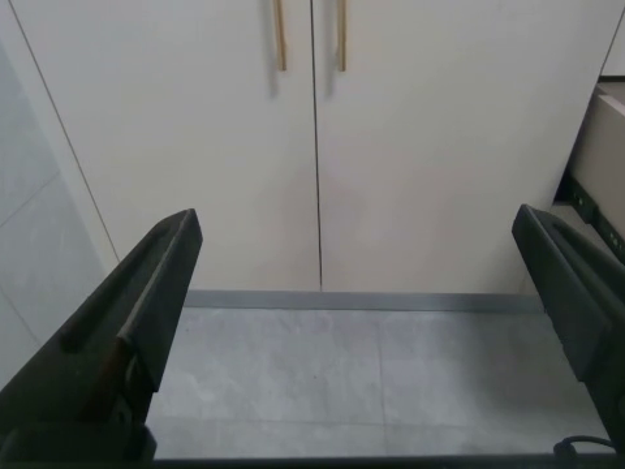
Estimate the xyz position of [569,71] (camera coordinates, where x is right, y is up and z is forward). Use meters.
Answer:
(0.376, 0.239, 0.593)

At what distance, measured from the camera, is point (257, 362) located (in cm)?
92.2

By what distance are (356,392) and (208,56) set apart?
0.671 m

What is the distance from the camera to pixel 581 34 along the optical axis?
1.845 ft

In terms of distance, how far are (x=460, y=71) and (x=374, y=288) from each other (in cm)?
46.8

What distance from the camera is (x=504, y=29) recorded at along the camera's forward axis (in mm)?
565

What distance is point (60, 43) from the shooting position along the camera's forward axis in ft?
2.035

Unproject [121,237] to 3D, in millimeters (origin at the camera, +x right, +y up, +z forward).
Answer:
(-379, -7, 846)

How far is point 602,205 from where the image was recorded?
616mm

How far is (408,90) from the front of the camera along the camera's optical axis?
0.628 metres

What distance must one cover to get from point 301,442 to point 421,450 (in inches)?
8.63

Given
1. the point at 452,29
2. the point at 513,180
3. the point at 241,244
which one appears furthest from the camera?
the point at 241,244

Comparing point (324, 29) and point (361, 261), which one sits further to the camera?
point (361, 261)

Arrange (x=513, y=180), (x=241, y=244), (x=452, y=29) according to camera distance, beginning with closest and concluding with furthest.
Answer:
(x=452, y=29), (x=513, y=180), (x=241, y=244)

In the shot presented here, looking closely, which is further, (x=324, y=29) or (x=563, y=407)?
(x=563, y=407)

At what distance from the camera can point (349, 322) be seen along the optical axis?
3.266 feet

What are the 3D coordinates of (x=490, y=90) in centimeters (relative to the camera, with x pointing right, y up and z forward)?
(26.7, 21.6, 61.9)

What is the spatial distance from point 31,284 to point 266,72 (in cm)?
51.2

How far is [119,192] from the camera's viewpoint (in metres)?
0.777

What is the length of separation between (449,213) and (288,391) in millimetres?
482

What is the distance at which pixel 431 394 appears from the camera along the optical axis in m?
0.835

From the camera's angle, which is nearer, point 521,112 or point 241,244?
point 521,112

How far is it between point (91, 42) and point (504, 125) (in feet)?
2.079
